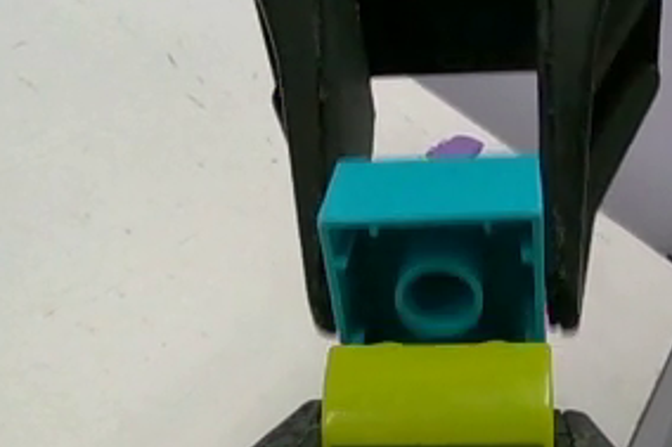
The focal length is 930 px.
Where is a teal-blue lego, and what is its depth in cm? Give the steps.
Location: (431, 242)
Endpoints: (325, 252), (543, 248)
Apparent size = √((543 − 325)² + (252 − 248)²) = 218 px
Actual size ≈ 3.1 cm
Distance = focal length × actual size ÷ apparent size = 930 × 3.1 ÷ 218 = 13.2 cm
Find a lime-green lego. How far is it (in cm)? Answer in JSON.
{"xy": [436, 431], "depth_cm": 12.4}
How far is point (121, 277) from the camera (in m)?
0.503
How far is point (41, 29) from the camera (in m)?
0.606
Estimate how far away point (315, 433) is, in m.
0.126
